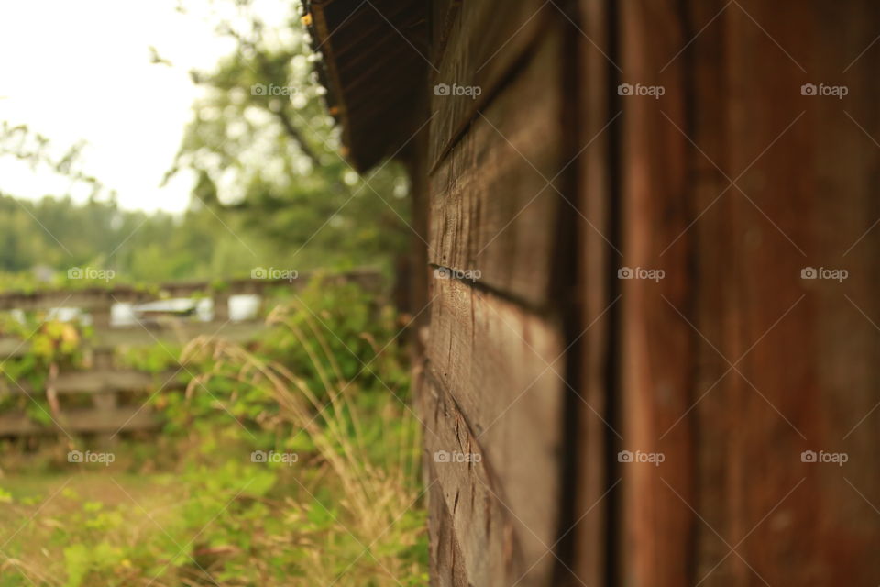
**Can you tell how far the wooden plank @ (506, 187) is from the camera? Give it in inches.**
27.9 inches

